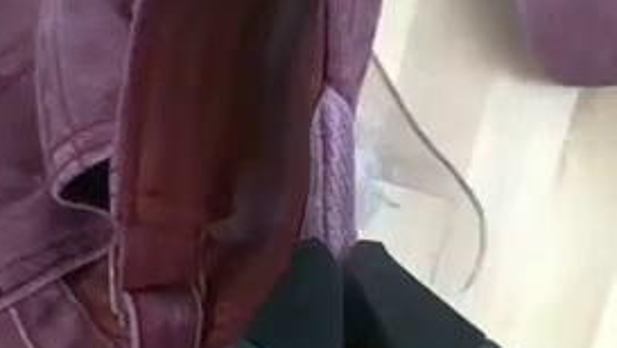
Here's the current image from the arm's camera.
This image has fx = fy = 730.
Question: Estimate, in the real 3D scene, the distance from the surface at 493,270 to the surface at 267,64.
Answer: It's about 27.1 centimetres.

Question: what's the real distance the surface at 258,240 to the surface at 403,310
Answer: approx 7.2 centimetres

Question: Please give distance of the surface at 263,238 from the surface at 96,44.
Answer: It's about 5.3 centimetres.

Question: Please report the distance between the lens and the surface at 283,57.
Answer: 14.2 centimetres or so.

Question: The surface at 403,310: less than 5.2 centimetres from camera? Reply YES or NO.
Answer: NO.

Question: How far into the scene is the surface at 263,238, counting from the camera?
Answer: About 15.0 centimetres.

